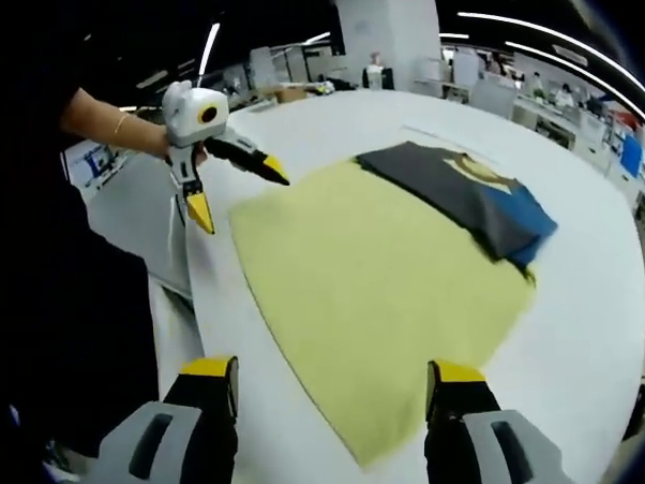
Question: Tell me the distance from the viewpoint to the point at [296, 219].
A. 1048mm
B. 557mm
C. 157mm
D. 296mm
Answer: D

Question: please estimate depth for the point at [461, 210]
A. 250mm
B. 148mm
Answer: A

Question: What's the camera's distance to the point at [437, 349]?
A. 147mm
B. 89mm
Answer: A

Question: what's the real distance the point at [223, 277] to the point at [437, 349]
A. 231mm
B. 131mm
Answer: A

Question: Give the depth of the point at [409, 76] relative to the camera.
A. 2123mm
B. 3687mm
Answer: A

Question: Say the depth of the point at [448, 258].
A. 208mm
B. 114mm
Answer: A

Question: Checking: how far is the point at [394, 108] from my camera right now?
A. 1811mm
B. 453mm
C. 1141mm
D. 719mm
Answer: D

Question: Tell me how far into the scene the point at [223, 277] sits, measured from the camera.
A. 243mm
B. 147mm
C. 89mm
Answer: A

